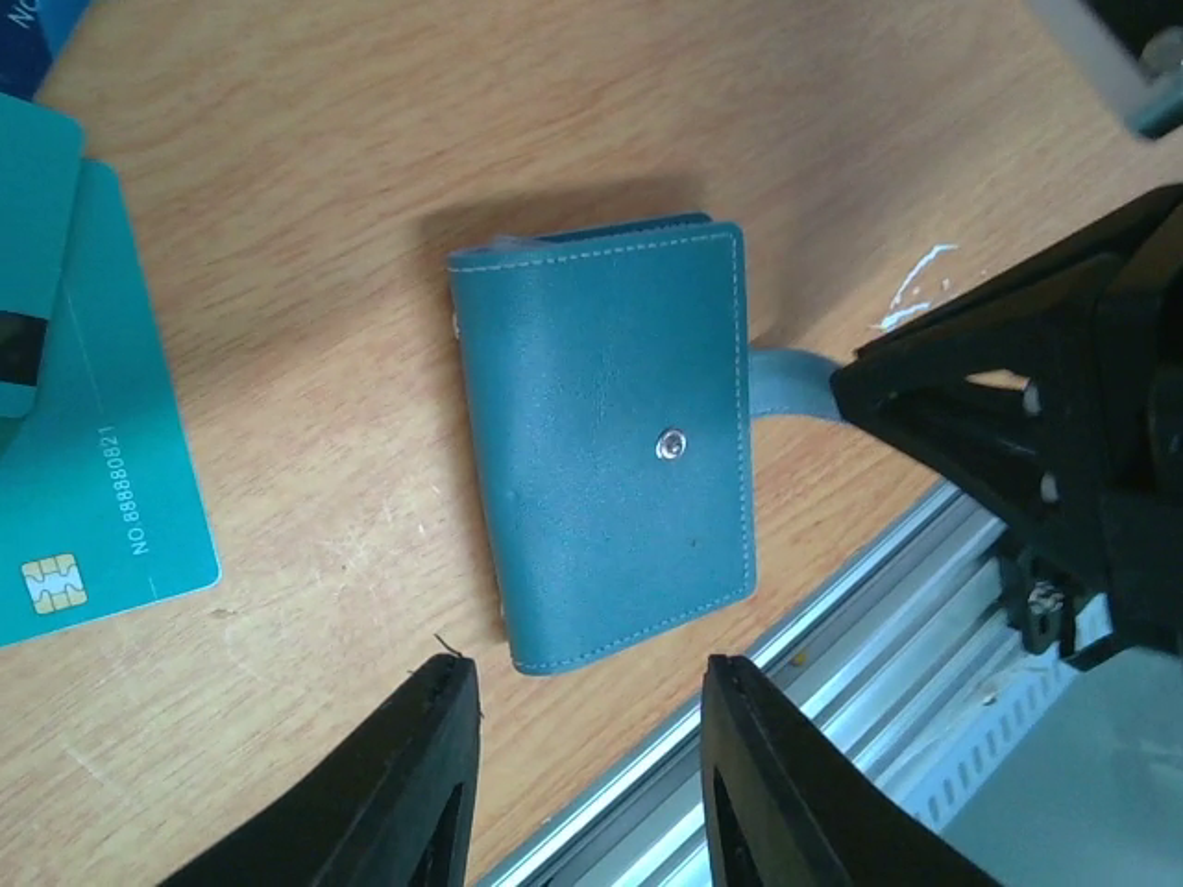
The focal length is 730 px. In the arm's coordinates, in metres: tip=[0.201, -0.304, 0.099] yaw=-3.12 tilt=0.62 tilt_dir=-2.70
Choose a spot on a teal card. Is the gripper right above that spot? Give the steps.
Teal card: pixel (104, 527)
Spot straight below the gripper: (385, 511)
Offset right in the image ≈ -0.055 m
Offset up in the image ≈ 0.006 m (measured in the arm's xy plane; from this camera angle, the point appears below the landing spot)
Image right, in the arm's axes = (cos(yaw), sin(yaw)) = (cos(-3.12), sin(-3.12)) = (-1.000, -0.022)
Image up, in the arm's axes = (-sin(yaw), cos(yaw)) = (0.022, -1.000)
Move = offset right · image right + offset up · image up = -0.055 · (-1.000, -0.022) + 0.006 · (0.022, -1.000) = (0.055, -0.005) m
New position = tip + move = (0.201, -0.304) + (0.055, -0.005) = (0.256, -0.309) m
Distance to move = √(0.055² + (-0.005)²) = 0.055 m
Lined up (within 0.02 m)? 0.055 ≥ 0.02, so no
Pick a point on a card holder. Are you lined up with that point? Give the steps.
Card holder: pixel (605, 355)
Spot straight below the gripper: (385, 511)
Offset right in the image ≈ 0.047 m
Offset up in the image ≈ 0.036 m
Image right, in the arm's axes = (cos(yaw), sin(yaw)) = (cos(-3.12), sin(-3.12)) = (-1.000, -0.022)
Image up, in the arm's axes = (-sin(yaw), cos(yaw)) = (0.022, -1.000)
Move = offset right · image right + offset up · image up = 0.047 · (-1.000, -0.022) + 0.036 · (0.022, -1.000) = (-0.046, -0.037) m
New position = tip + move = (0.201, -0.304) + (-0.046, -0.037) = (0.155, -0.341) m
Distance to move = √((-0.046)² + (-0.037)²) = 0.059 m
Lined up (within 0.02 m)? 0.059 ≥ 0.02, so no
